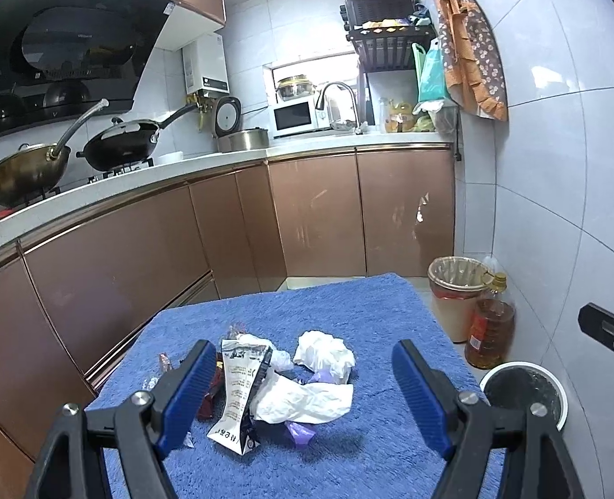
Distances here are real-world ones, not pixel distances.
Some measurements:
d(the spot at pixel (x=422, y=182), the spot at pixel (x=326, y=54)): 1.173 m
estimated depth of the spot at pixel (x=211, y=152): 1.726 m
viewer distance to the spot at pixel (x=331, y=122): 1.602 m
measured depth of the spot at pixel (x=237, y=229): 1.076 m
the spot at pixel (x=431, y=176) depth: 1.121 m
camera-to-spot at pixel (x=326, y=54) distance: 1.518 m
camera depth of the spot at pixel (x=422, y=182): 1.144 m
